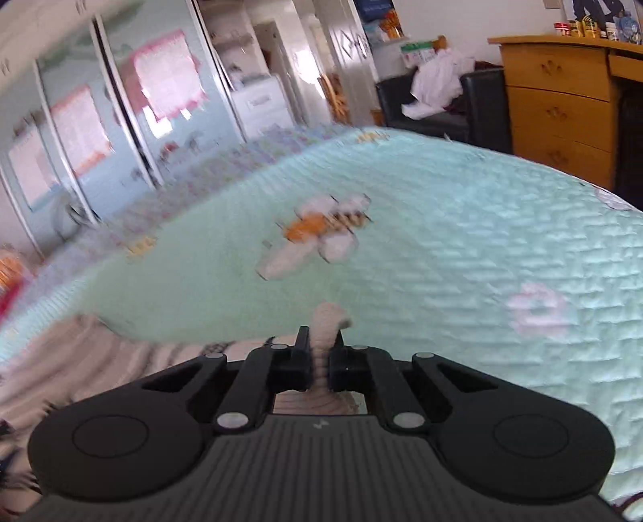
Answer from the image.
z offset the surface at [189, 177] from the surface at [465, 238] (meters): 0.770
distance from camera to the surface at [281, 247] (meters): 0.342
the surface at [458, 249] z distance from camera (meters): 0.238
